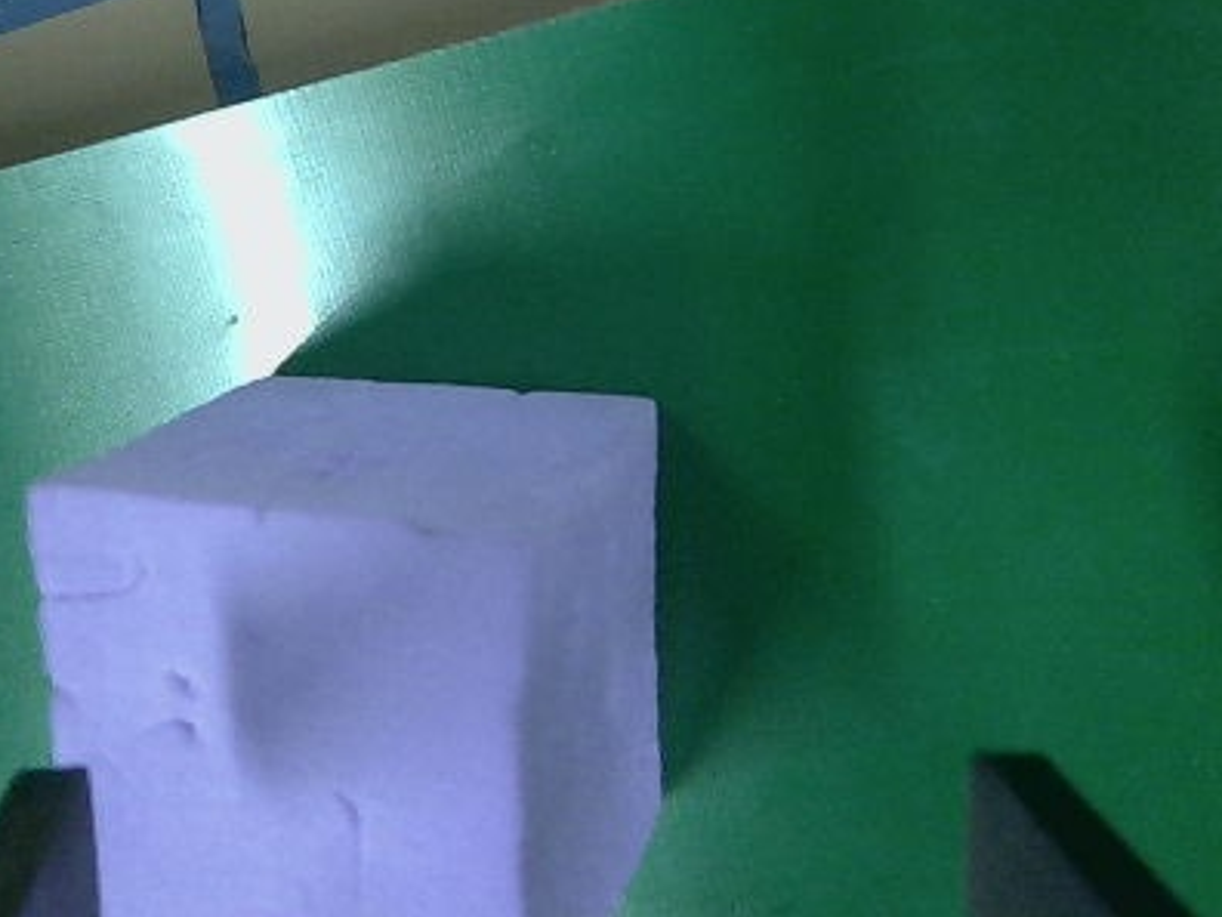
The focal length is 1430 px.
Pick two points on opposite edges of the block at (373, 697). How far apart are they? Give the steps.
Real span ~ 7.5 cm
Endpoints: (54, 697), (655, 697)
Span in the image = 655 - 54 = 601 px
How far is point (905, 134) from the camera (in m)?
0.171
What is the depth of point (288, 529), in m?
0.147
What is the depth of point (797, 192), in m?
0.177
